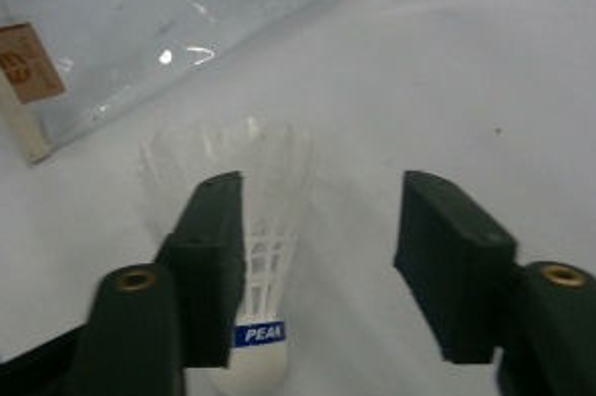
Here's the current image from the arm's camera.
**How wide do my fingers need to spread to hold the small brown label in centimeters?**
1.7

**How long is the small brown label please in centimeters?**
3.0

